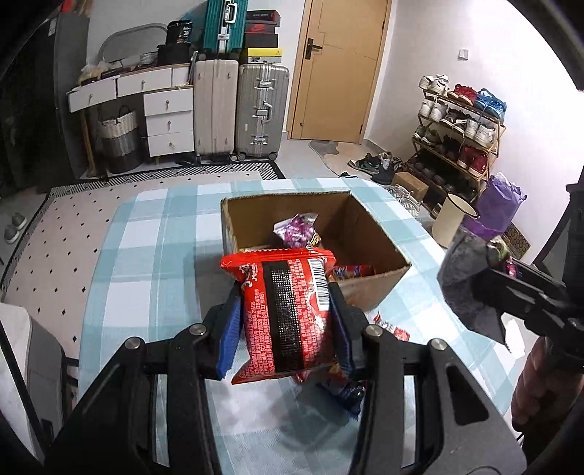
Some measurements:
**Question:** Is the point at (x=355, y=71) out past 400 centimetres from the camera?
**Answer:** Nope

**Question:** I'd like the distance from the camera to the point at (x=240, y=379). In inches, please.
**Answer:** ~3.4 inches

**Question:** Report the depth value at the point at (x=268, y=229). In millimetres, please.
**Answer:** ~405 millimetres

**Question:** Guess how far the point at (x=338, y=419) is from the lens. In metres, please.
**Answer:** ~0.208 metres

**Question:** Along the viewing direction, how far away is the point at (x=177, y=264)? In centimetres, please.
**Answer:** ~37.8 centimetres

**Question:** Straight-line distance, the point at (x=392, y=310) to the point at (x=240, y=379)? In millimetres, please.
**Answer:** ~346 millimetres

